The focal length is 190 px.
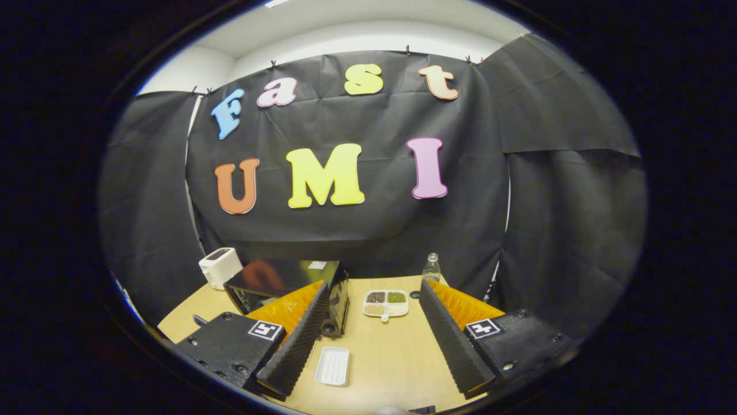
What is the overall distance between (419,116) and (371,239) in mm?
637

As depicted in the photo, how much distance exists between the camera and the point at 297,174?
2.441ft

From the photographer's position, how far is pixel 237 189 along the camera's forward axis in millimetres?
732

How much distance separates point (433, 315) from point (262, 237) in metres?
0.868

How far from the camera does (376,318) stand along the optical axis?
1.573 feet

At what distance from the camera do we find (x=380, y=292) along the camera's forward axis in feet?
1.920

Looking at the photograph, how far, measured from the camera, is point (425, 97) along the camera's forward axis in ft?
2.157

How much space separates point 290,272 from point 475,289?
35.18 inches

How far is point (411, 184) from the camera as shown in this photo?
727 millimetres

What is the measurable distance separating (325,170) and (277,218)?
33.0 cm

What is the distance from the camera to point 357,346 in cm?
36.3

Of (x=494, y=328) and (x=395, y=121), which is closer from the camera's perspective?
(x=494, y=328)

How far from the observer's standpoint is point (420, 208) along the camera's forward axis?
2.434ft

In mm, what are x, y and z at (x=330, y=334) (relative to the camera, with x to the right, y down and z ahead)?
(-107, 377, 388)

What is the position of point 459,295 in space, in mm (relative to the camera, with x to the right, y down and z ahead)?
(63, 67, 108)

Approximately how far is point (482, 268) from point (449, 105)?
900 mm

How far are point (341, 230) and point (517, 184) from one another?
0.817 m

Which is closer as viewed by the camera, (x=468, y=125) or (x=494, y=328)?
(x=494, y=328)

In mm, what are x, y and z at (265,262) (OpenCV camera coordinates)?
(-349, 192, 523)

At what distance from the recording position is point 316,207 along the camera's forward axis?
76.1 cm
